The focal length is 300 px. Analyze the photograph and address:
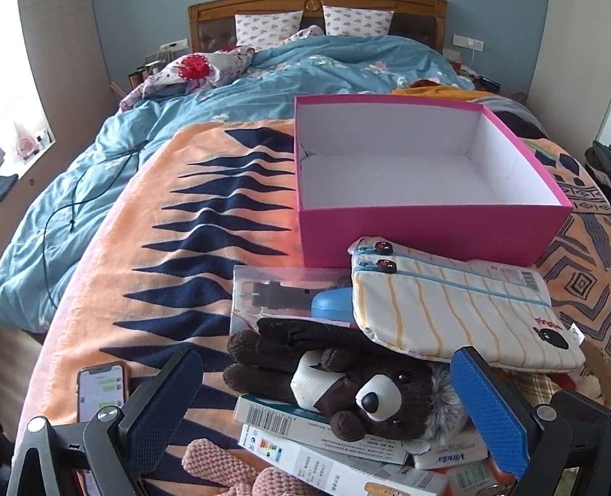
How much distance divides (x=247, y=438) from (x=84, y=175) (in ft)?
2.97

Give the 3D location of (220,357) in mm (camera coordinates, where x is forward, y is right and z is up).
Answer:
(263, -82, -102)

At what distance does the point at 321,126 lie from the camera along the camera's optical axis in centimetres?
42.9

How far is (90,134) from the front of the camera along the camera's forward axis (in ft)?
6.31

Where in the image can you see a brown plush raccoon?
(355,389)

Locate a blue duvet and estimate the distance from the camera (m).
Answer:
[277,81], 0.923 m

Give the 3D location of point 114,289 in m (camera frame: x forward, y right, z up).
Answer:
(0.322, -0.241, -0.048)

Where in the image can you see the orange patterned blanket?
(140, 291)

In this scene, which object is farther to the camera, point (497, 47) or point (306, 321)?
point (497, 47)

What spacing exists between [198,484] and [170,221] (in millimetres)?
327

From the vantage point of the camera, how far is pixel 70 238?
0.53 m

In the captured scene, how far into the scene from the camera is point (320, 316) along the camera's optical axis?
0.661 feet

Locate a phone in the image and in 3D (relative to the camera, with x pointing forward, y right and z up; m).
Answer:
(101,389), at (0.233, -0.214, -0.140)

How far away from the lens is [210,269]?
0.32 meters

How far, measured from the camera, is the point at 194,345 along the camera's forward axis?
26.9 centimetres

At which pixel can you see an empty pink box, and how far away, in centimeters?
[428, 233], 26.8 centimeters

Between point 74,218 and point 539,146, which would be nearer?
point 539,146

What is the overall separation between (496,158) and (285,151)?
0.34 meters

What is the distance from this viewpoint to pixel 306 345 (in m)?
0.18

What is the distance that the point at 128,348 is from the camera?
0.878 feet

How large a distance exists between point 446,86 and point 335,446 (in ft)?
3.65

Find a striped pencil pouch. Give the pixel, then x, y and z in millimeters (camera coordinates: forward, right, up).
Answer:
[453, 306], at (180, 98, -38)
